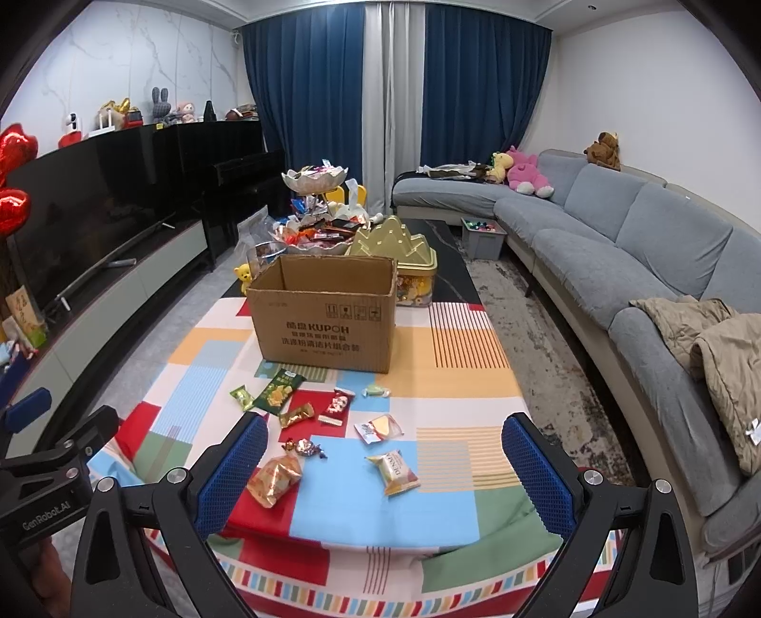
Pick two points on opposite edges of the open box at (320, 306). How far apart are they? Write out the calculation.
Real span ~ 20.4 cm
Edge pixels: (317, 367), (324, 256)
Span in the image = sqrt((324 - 317)**2 + (367 - 256)**2) = 111 px
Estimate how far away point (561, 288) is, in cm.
108.4
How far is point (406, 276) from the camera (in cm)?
62.3
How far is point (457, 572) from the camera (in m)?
0.236
